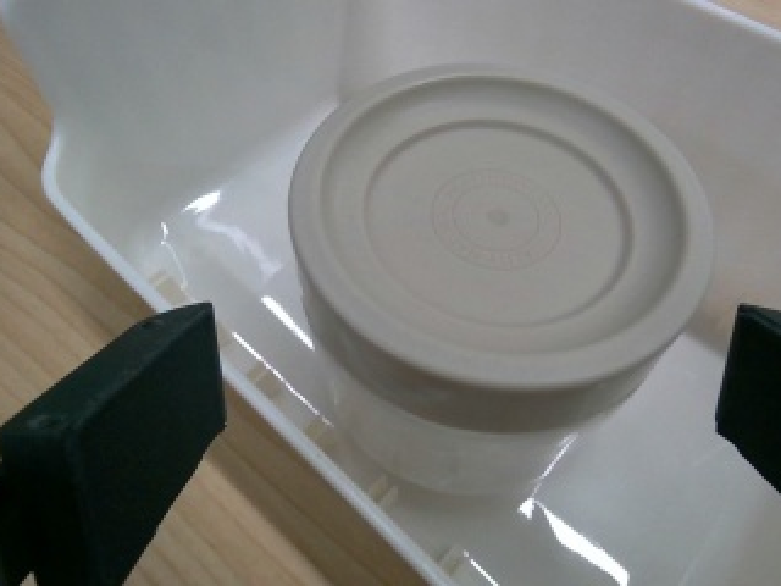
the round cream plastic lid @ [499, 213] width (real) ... 7 centimetres
